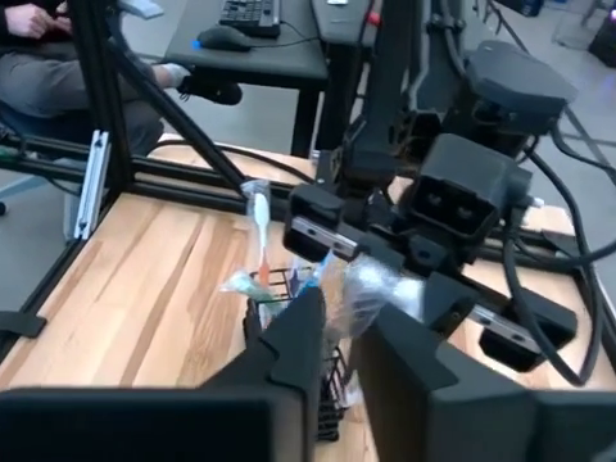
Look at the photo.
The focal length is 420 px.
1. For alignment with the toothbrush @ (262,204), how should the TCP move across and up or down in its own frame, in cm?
left 4.6 cm, then down 6.3 cm
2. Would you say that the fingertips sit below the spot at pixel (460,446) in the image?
no
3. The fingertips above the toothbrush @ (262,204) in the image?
no
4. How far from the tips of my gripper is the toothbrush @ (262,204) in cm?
30.5 cm
